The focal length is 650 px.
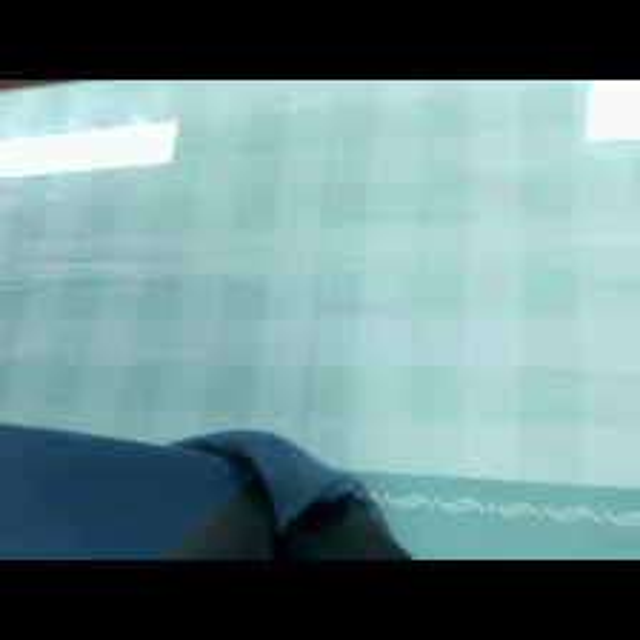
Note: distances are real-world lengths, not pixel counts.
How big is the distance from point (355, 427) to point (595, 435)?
174mm

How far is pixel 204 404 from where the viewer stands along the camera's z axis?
22.20 inches

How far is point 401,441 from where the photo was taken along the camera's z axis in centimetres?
50.8

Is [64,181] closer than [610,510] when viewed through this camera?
No

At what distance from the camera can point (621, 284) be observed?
50.0 cm

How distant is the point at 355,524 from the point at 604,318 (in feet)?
1.38

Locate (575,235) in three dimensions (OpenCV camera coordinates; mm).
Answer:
(237, -95, 522)

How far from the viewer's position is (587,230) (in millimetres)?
520

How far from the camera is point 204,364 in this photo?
0.58 meters

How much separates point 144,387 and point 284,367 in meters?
0.13

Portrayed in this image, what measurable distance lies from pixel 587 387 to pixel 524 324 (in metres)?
0.07

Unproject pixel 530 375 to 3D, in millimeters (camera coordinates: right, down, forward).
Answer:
(192, 15, 498)

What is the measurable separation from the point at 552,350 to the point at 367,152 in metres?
0.24

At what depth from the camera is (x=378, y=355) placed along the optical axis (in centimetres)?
53.6

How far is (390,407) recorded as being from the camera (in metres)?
0.52

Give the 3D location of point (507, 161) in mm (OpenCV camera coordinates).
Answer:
(195, -166, 559)

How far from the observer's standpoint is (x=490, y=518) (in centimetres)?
46.9

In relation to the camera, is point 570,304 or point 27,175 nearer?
point 570,304

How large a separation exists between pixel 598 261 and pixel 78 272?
0.47 m

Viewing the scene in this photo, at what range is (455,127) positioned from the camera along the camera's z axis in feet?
1.92
